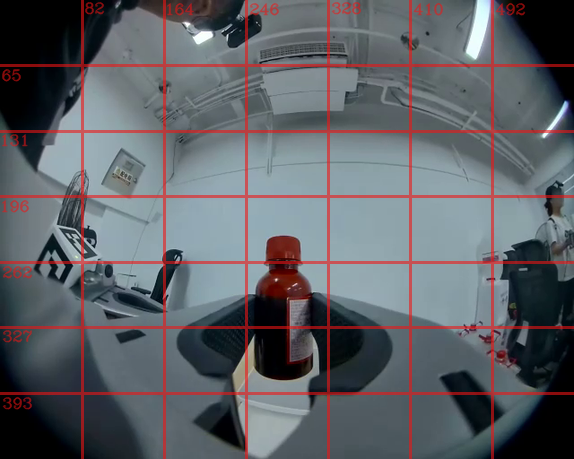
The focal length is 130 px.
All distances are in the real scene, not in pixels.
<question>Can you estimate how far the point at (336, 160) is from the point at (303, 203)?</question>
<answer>57.8 centimeters</answer>
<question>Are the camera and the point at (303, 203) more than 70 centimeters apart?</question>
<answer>yes</answer>
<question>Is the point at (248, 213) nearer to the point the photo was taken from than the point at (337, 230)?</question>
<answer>no</answer>
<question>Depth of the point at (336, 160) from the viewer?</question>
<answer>121.9 centimeters</answer>
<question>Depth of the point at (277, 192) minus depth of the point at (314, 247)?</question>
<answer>21.7 centimeters</answer>
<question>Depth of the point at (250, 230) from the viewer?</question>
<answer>118.2 centimeters</answer>
